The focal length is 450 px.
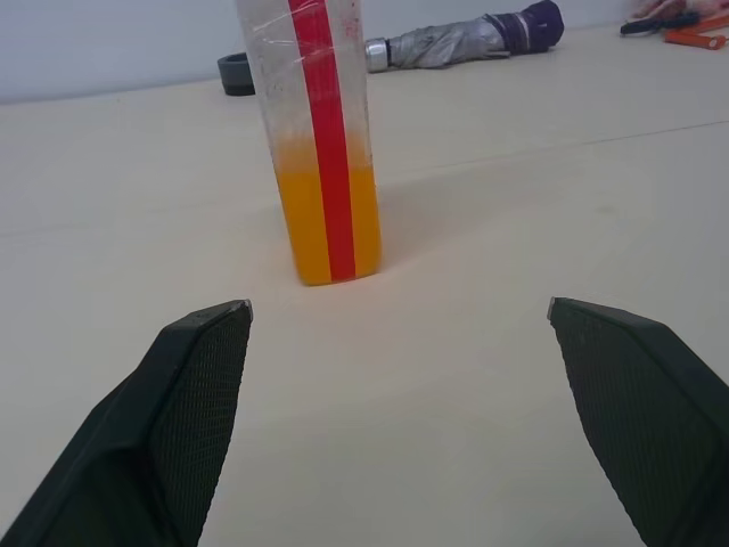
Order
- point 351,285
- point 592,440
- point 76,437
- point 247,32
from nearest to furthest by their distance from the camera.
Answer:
point 76,437 → point 592,440 → point 247,32 → point 351,285

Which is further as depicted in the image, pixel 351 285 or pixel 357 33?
pixel 351 285

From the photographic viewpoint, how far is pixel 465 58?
1.751 feet

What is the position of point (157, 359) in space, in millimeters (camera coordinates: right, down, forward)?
(-32, 13, 69)

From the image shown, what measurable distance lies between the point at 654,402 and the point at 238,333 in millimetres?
76

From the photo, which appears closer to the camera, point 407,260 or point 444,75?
point 407,260

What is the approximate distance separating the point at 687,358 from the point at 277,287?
0.576ft

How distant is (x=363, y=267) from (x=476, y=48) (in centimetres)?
42.7

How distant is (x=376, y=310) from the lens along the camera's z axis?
198 millimetres

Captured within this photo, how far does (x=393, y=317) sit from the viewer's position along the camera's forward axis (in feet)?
0.635

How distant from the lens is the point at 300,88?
166mm

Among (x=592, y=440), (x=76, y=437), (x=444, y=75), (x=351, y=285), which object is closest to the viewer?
(x=76, y=437)

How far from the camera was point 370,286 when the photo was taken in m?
0.212

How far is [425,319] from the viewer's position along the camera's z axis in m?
0.190

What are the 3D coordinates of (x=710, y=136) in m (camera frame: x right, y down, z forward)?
(0.238, -0.098, 0.307)

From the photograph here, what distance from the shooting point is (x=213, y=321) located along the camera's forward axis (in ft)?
0.270

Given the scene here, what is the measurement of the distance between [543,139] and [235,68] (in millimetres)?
345

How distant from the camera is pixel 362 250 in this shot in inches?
8.19

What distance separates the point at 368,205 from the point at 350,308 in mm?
46

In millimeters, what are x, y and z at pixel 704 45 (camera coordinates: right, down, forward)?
(369, -253, 484)

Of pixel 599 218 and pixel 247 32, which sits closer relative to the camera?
pixel 247 32

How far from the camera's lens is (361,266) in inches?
8.39

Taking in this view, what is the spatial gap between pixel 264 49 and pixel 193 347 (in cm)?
12.7
